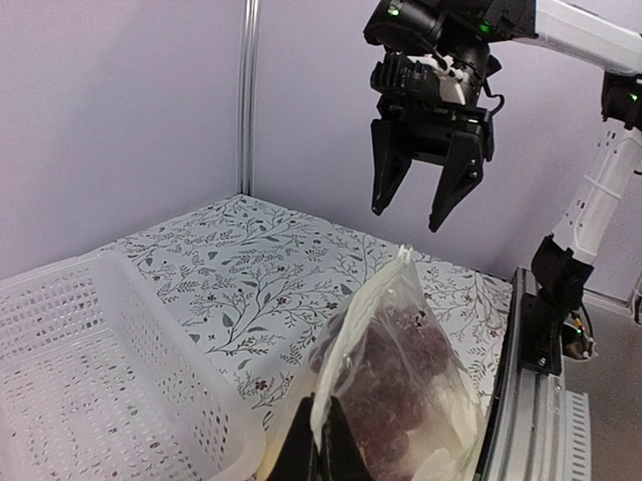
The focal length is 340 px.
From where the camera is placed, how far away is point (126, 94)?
1.851 ft

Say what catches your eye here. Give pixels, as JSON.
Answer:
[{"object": "zipper strip", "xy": [363, 320]}]

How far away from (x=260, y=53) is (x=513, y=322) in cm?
82.8

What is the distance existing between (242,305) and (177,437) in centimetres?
23.2

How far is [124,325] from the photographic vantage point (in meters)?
0.384

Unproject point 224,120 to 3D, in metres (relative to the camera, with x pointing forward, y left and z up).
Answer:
(0.820, 0.240, 0.296)

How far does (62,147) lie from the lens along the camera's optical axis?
19.00 inches

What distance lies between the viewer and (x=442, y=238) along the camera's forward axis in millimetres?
715

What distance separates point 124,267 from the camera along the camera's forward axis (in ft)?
1.180

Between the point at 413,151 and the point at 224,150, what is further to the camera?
the point at 224,150

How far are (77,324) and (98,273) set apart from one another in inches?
3.01

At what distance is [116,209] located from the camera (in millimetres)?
624

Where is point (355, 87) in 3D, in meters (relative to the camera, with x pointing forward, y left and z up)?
(0.701, -0.082, 0.327)

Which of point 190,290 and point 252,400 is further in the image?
point 190,290

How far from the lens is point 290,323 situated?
1.503 feet

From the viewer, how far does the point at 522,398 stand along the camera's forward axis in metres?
0.340

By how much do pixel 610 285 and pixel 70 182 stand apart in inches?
43.37

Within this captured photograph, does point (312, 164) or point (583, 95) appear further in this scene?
point (312, 164)
